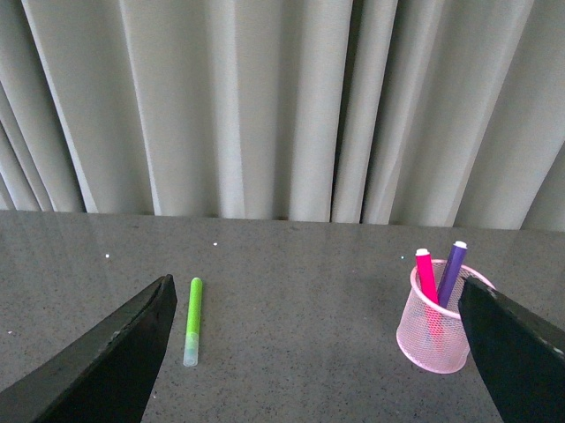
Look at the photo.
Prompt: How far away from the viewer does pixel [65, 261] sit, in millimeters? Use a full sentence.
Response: The range from the camera to pixel [65, 261] is 532 mm.

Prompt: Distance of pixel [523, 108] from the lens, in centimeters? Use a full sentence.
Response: The camera sees pixel [523, 108] at a depth of 58.0 cm.

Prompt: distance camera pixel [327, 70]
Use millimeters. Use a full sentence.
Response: The distance from the camera to pixel [327, 70] is 508 mm.

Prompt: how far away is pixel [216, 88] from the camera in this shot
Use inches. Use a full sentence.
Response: The z-distance from the camera to pixel [216, 88] is 22.0 in.

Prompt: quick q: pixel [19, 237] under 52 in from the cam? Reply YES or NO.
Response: YES

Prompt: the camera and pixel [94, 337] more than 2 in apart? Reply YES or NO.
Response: YES

